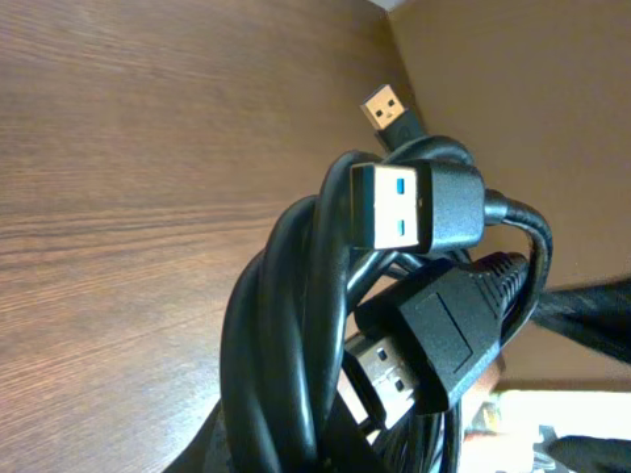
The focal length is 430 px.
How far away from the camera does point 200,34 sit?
0.479 m

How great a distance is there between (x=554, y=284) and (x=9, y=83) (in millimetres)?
869

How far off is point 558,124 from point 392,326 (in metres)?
0.783

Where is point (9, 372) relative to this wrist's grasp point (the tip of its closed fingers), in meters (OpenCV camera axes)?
(-0.192, 0.055, 0.168)

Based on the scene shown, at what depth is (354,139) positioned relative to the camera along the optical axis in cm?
68.0

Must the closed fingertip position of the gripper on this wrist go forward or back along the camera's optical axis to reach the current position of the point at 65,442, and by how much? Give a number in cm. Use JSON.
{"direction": "forward", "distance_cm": 18.1}

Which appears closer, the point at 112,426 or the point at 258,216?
the point at 112,426

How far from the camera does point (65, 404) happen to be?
0.282 m

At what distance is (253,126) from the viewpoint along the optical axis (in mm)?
505

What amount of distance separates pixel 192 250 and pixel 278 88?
0.277 m

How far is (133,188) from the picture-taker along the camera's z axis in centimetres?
36.5

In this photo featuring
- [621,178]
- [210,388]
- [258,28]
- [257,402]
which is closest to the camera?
[257,402]

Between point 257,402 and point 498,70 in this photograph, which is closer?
point 257,402

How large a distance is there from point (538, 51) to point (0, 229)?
86.4cm

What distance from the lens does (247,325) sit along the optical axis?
0.074m

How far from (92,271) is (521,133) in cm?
78.1

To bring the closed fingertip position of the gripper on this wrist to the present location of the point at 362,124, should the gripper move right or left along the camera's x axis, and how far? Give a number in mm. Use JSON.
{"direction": "right", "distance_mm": 83}

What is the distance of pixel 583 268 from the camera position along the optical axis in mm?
786

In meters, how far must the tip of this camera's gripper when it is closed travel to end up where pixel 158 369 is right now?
0.283

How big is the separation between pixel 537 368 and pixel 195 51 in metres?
0.831

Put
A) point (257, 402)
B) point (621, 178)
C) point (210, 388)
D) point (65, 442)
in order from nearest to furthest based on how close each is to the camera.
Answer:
1. point (257, 402)
2. point (65, 442)
3. point (210, 388)
4. point (621, 178)

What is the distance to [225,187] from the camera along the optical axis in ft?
1.464

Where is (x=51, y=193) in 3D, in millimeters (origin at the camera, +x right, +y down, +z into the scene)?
(-201, -33, 312)

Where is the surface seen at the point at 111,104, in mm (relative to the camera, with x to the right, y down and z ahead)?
(-183, -118, 370)

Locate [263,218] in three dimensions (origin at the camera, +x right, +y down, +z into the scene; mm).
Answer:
(-59, -20, 477)

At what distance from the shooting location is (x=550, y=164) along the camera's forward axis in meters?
0.797

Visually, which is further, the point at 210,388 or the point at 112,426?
the point at 210,388
